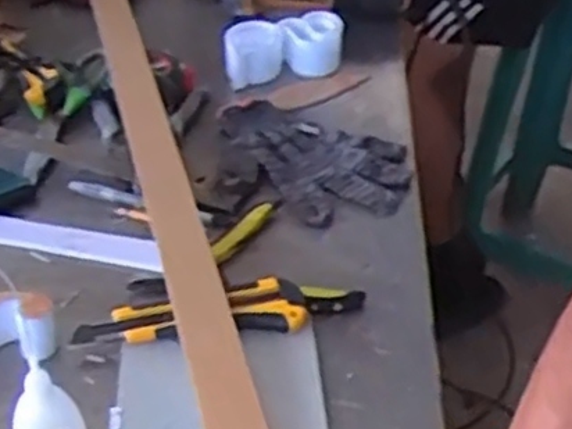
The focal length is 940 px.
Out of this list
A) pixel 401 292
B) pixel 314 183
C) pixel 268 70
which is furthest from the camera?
pixel 268 70

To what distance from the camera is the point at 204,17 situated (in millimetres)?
1067

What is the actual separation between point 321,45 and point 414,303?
1.224 feet

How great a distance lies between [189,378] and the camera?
24.98 inches

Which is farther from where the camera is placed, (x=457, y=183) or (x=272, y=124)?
(x=457, y=183)

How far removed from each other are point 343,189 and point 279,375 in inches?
9.05

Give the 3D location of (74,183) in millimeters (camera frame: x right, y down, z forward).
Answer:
(-182, -26, 796)

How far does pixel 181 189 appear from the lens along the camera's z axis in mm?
834

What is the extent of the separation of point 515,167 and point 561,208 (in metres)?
0.159

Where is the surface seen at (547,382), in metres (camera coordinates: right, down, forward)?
(0.099, 0.064, 0.376)

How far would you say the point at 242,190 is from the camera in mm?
809

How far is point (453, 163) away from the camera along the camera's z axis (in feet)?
5.144

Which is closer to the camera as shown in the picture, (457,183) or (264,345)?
(264,345)

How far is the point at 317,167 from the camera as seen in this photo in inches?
33.55

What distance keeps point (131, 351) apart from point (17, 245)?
166 mm

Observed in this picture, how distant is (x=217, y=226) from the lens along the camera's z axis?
2.570ft

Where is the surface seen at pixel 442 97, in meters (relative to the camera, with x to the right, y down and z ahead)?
(0.235, -0.177, 1.473)

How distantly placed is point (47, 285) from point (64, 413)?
7.62 inches

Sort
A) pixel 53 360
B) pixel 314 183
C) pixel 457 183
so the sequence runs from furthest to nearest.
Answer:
pixel 457 183, pixel 314 183, pixel 53 360

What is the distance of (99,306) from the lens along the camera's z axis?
70.8 centimetres

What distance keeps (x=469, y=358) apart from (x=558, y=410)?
1414mm

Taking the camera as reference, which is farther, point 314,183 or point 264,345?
point 314,183

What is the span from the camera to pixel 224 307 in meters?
0.703
